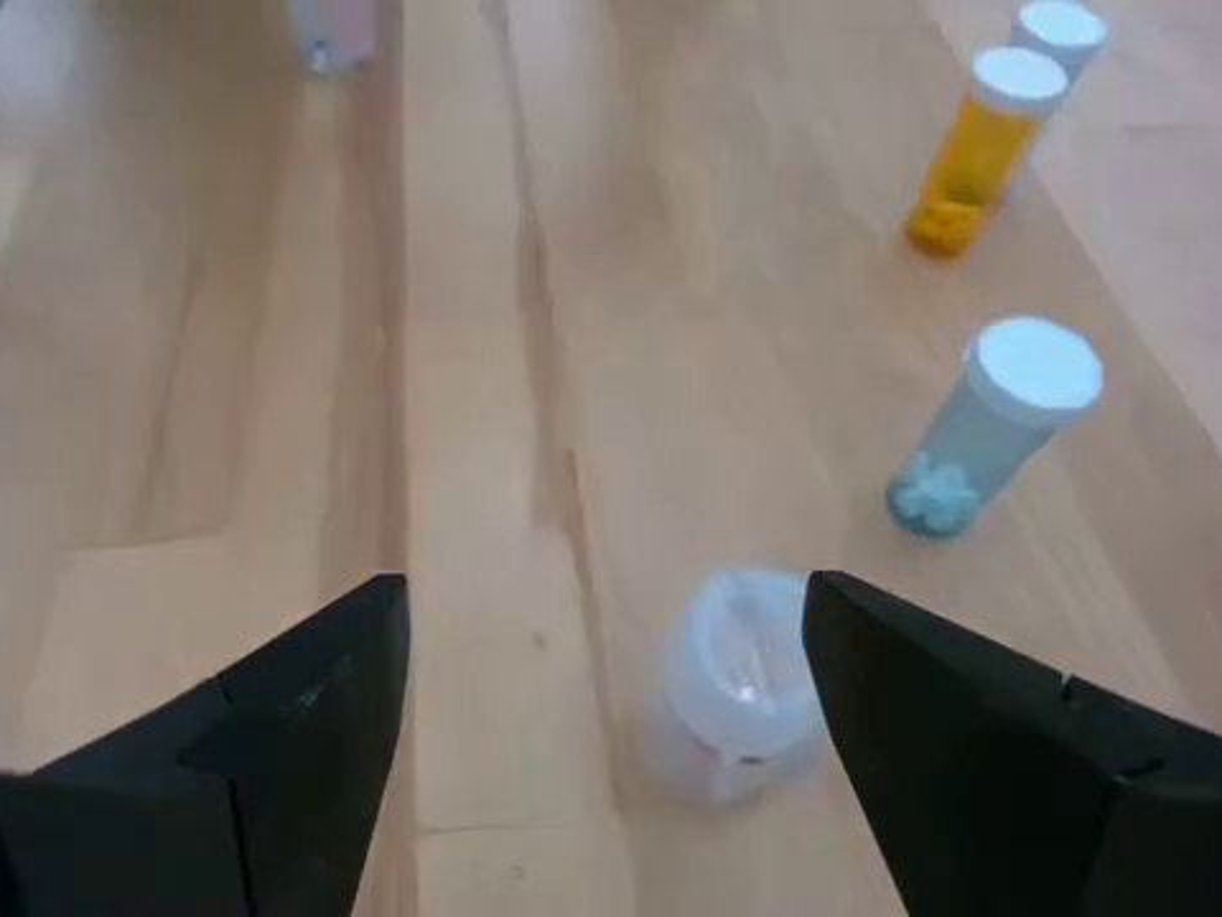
> For a two-finger grasp, how wide is the white cap at x=1034, y=368 in cm? Just the number.
2.6
